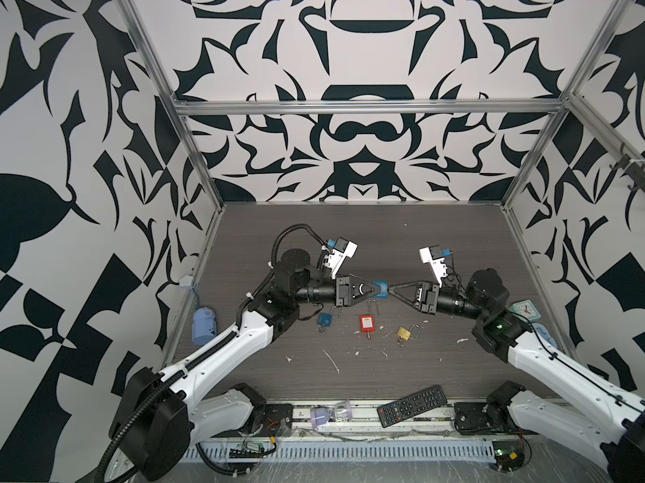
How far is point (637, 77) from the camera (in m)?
0.729
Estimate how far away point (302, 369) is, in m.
0.840
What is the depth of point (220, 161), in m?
1.128
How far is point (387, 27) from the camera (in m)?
0.807
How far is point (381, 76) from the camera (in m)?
0.897
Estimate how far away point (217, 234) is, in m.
1.189
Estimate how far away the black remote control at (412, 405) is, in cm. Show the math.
Endpoints: (378, 418), (445, 392)
Physical size ≈ 18.2 cm
Size in pixels = √((445 − 378)² + (418 − 392)²) = 72 px
Focal length ≈ 310 px
Depth = focal length × physical size ÷ size in pixels = 310 × 18.2 ÷ 72 = 78.4 cm
